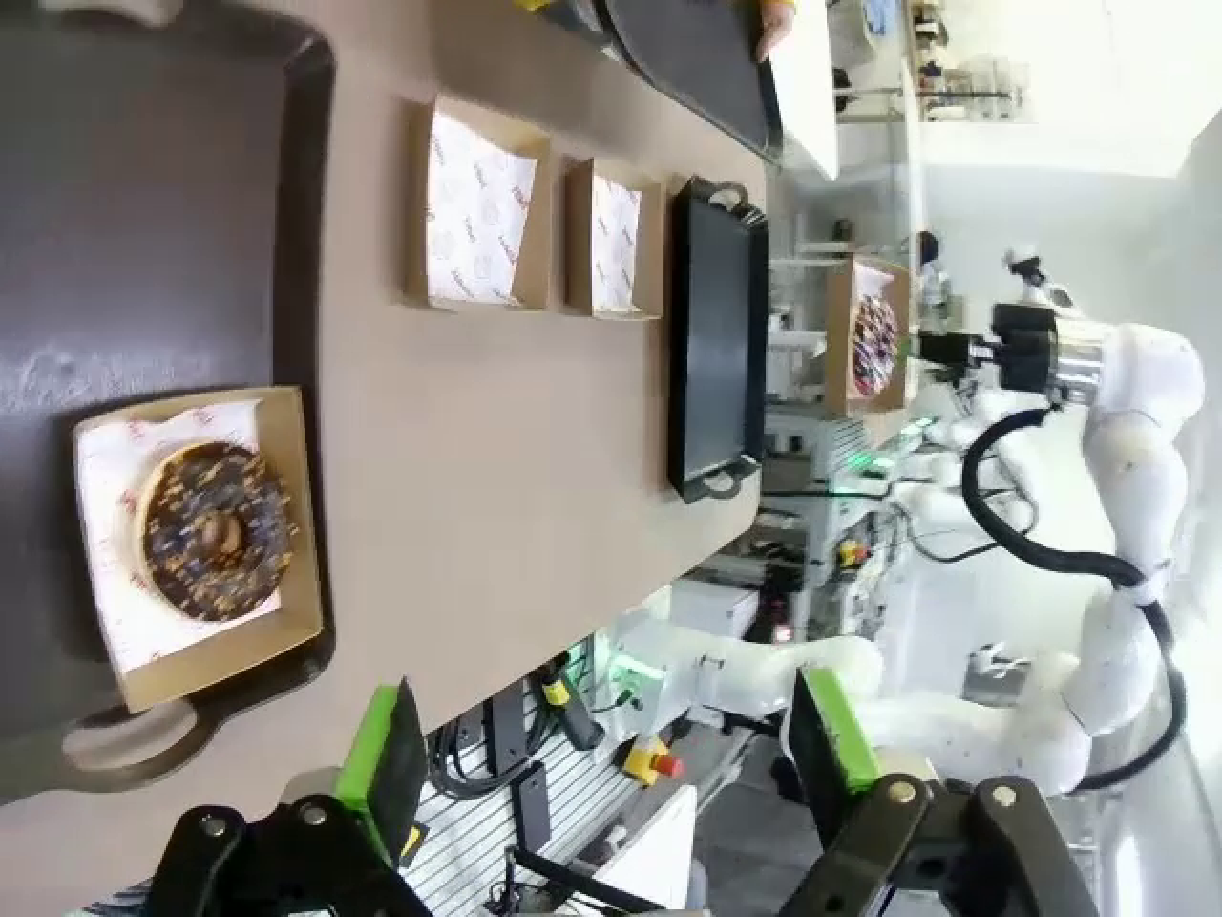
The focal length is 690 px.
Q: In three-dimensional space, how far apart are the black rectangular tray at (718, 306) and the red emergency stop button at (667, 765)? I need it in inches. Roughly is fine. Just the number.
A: 30
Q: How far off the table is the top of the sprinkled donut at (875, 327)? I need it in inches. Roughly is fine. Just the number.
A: 10
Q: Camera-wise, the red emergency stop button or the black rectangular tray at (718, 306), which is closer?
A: black rectangular tray
